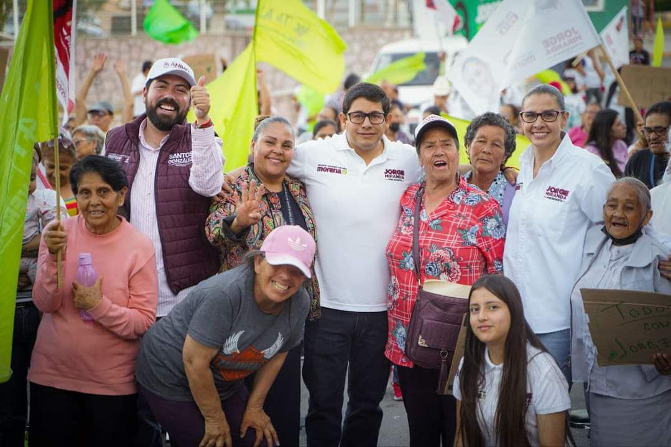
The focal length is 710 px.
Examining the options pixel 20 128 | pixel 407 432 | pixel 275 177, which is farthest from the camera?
pixel 407 432

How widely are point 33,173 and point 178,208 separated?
1054 mm

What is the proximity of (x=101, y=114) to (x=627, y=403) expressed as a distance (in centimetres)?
637

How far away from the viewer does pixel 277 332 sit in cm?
362

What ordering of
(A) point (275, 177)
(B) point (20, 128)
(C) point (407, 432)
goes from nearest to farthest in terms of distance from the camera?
1. (B) point (20, 128)
2. (A) point (275, 177)
3. (C) point (407, 432)

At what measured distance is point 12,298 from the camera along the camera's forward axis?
3.45m

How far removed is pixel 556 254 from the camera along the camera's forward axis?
374 cm

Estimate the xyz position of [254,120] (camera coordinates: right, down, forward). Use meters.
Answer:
(-0.70, -0.89, 6.14)

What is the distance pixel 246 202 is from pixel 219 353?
2.66 ft

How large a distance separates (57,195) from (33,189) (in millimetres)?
951

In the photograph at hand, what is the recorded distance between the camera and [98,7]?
20016 mm

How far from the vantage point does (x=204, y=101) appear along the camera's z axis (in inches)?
156

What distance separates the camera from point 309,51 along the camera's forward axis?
6.62m

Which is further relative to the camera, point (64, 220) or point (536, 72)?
point (536, 72)

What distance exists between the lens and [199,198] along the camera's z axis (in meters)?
4.21

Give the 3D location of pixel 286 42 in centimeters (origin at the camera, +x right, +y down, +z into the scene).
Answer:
(-45, -166, 654)

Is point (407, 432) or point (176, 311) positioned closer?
point (176, 311)

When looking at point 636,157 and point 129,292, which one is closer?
point 129,292

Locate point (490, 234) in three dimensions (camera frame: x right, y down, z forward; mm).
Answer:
(848, 63, 3891)

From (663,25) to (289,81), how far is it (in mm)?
9046

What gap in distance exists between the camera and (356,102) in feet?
13.6

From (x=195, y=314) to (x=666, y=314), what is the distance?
2.25 m

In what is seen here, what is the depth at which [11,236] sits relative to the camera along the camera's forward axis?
3434mm
